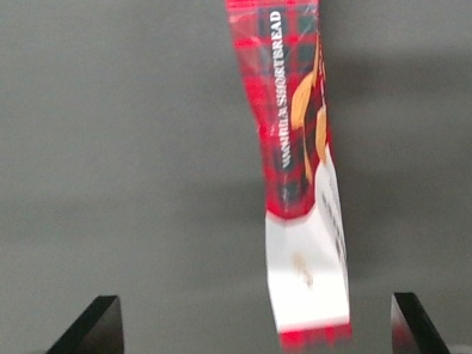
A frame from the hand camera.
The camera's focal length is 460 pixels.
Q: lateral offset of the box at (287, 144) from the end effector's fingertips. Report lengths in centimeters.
right by 1.2 centimeters
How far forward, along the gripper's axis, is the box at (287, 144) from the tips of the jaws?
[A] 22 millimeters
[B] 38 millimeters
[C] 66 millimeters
C
